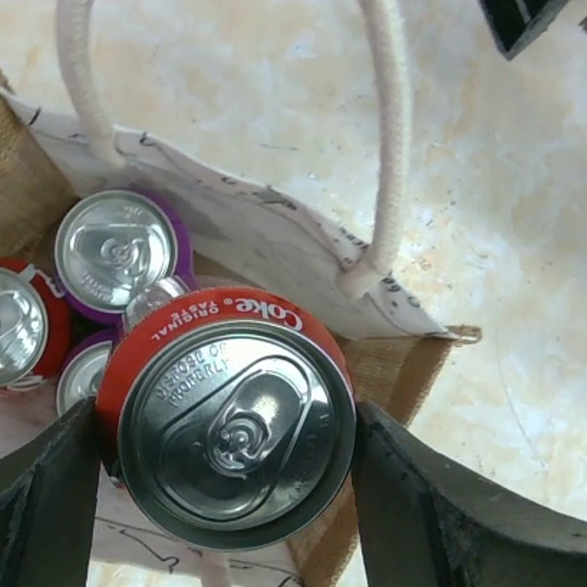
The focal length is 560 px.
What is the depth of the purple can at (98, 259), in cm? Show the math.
Actual size ≈ 5.5 cm
Endpoints: (63, 287), (162, 211)
Apparent size = √((162 − 63)² + (287 − 211)²) = 125 px
Depth = focal length × actual size / apparent size = 560 × 5.5 / 125 = 24.6 cm
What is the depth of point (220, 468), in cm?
12.8
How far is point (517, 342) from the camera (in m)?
0.37
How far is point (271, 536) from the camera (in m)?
0.13
